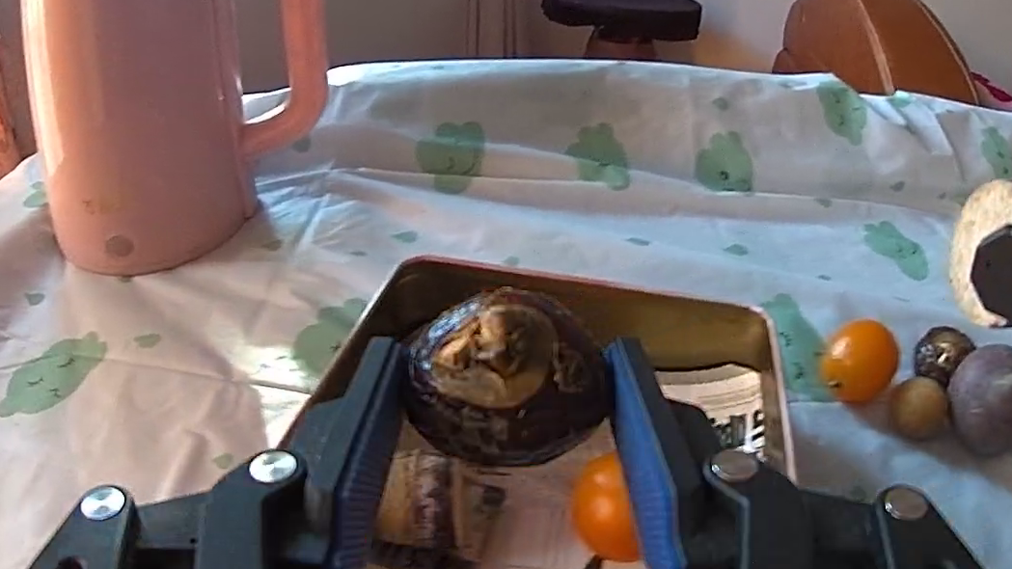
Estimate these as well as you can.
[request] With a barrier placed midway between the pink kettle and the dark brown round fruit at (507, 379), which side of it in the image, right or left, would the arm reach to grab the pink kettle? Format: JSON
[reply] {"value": "left"}
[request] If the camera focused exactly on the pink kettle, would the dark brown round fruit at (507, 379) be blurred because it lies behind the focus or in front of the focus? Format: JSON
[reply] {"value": "in front of the focus"}
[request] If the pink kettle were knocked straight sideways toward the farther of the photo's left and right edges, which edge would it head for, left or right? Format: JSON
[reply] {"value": "right"}
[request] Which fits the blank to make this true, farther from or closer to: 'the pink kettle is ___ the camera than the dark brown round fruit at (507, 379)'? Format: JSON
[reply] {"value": "farther from"}
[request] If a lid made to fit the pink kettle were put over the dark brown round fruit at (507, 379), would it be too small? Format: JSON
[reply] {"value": "no"}
